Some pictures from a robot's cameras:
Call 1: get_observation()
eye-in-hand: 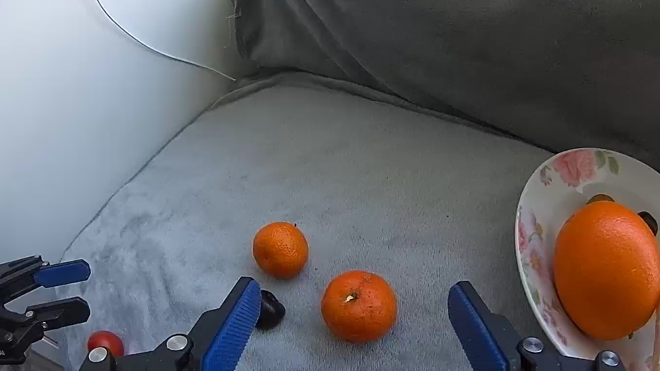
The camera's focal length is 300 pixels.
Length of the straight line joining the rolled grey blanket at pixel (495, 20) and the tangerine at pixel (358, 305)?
0.209 m.
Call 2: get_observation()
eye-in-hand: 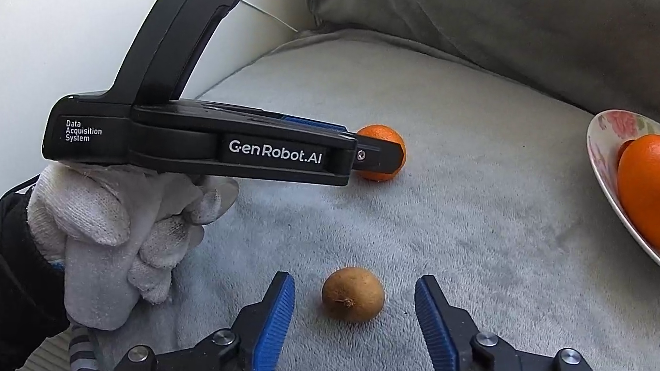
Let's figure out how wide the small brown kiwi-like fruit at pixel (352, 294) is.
0.028 m.
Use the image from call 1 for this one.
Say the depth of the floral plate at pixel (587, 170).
0.170 m.
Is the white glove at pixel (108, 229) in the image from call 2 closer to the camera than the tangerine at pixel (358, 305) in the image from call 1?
Yes.
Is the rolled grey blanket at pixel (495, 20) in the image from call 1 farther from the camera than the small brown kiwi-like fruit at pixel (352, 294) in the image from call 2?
Yes.
